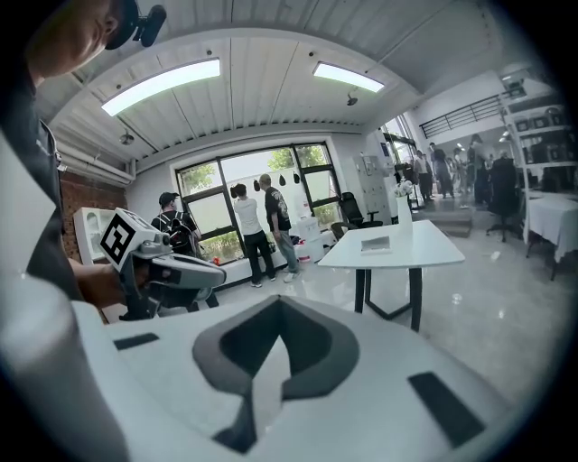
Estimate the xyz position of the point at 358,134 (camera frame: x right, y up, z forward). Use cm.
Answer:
(215.8, 268.8, 309.8)

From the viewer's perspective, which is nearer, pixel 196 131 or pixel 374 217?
pixel 196 131

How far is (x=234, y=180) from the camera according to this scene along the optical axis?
2638 millimetres

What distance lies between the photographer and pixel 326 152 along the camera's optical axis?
3.13 meters

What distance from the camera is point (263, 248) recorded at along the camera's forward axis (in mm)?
2338

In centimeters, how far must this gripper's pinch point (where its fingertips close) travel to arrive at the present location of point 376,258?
65.8

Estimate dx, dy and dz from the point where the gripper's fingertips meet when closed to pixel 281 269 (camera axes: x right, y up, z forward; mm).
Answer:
(-24, -746, 2557)

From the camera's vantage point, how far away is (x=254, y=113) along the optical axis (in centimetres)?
189.7

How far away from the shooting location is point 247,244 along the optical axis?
2.29 m

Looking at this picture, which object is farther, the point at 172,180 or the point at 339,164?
the point at 339,164

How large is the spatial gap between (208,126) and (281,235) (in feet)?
7.37

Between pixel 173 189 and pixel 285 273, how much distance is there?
8.494 ft

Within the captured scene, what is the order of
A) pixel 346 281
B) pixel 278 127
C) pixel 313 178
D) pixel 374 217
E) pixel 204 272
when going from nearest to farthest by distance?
1. pixel 204 272
2. pixel 346 281
3. pixel 278 127
4. pixel 374 217
5. pixel 313 178

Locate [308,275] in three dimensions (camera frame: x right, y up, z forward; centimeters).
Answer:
(41.9, -75.8, 214.6)

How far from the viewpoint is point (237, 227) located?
8.603 feet

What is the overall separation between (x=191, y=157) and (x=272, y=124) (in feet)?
5.50

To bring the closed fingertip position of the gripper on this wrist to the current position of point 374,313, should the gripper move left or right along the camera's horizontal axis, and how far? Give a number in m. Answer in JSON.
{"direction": "right", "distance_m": 0.845}

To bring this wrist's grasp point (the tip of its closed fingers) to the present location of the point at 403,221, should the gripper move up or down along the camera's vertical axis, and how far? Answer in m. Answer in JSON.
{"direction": "up", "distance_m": 0.106}

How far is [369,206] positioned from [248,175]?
269.7 centimetres

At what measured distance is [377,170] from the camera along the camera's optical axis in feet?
8.95

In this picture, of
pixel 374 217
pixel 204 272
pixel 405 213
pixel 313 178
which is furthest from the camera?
pixel 313 178

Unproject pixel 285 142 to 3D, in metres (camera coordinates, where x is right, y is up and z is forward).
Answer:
(0.067, 1.937, 2.704)

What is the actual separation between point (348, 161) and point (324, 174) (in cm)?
68.5

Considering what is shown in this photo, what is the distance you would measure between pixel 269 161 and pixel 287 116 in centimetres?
101.9

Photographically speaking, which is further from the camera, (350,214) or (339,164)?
(339,164)

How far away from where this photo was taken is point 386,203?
2832 mm

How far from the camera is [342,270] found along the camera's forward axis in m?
1.97
